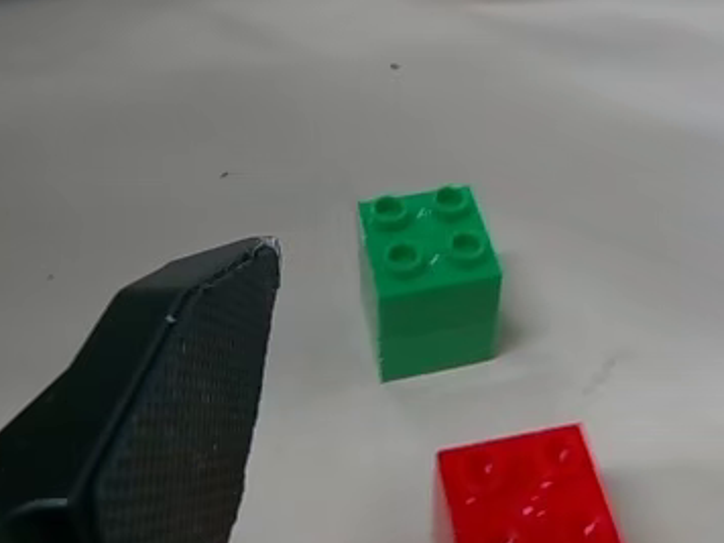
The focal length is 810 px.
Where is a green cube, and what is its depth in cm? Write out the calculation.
Location: (430, 265)
Opposite edges: (415, 194), (448, 366)
Apparent size = sqrt((448 - 415)**2 + (366 - 194)**2) = 175 px
Actual size ~ 4.6 cm
Depth = focal length * actual size / apparent size = 810 * 4.6 / 175 = 21.3 cm
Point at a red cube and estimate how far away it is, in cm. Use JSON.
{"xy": [527, 541], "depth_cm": 15.1}
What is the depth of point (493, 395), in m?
0.210
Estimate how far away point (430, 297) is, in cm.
19.5
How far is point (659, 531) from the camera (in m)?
0.184
